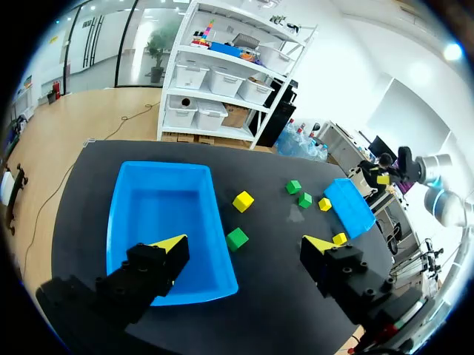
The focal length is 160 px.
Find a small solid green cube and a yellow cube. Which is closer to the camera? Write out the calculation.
Small solid green cube: at (305, 200), depth ≈ 42.1 cm
Yellow cube: at (244, 200), depth ≈ 33.1 cm
Depths: 33.1 < 42.1
Answer: yellow cube
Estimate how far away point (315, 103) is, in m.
2.177
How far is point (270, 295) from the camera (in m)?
0.233
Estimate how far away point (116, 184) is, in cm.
18.7
